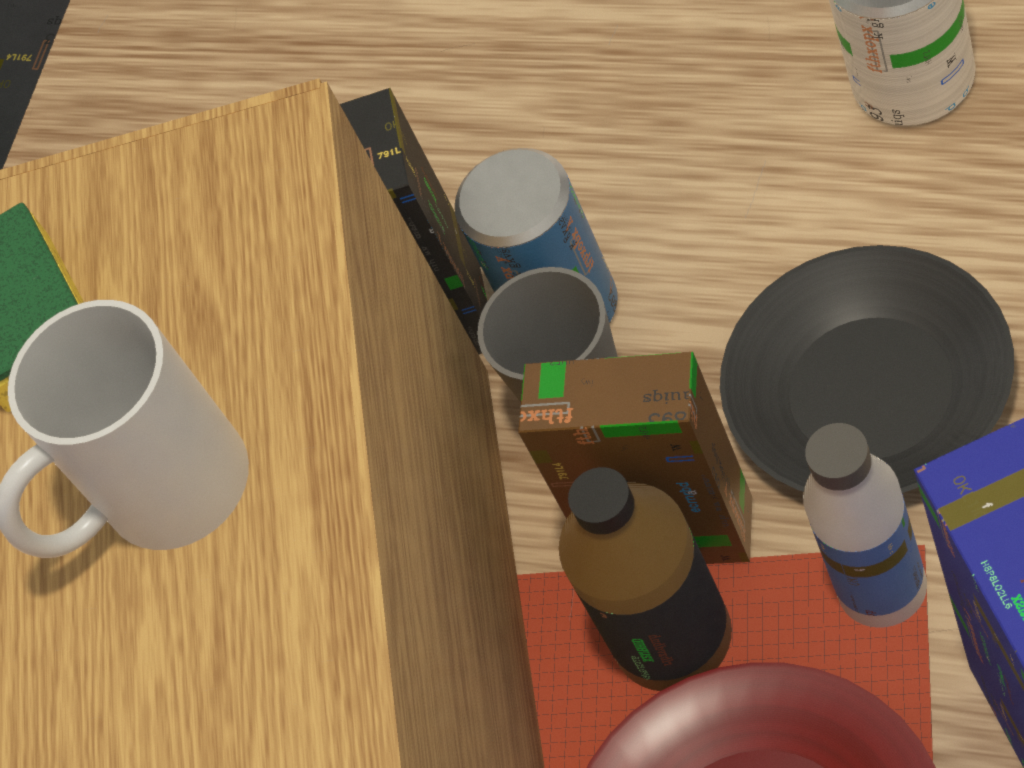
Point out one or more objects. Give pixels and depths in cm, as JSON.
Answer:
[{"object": "box", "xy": [640, 439], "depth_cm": 118.1}, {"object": "plate", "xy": [867, 361], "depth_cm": 133.3}]

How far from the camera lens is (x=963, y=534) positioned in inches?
40.34

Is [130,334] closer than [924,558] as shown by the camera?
Yes

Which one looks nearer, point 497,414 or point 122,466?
point 122,466

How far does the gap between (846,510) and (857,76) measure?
33.9cm

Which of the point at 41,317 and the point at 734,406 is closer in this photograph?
the point at 41,317

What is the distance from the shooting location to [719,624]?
4.092ft

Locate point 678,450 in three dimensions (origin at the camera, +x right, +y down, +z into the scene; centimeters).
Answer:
(8.3, 3.3, 118.8)

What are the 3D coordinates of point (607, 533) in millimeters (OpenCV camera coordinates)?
(46, 72, 1150)

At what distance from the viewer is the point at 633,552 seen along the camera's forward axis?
1.160 m

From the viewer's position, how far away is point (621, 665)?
1263 millimetres

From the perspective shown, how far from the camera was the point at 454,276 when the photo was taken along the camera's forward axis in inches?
52.90

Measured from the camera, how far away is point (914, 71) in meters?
1.362

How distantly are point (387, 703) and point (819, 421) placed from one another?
41.8 cm

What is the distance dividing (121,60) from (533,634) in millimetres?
549

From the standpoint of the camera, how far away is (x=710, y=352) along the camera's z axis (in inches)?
53.90

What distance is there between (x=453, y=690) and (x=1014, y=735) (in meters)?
0.281

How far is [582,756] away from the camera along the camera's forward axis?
1261 millimetres
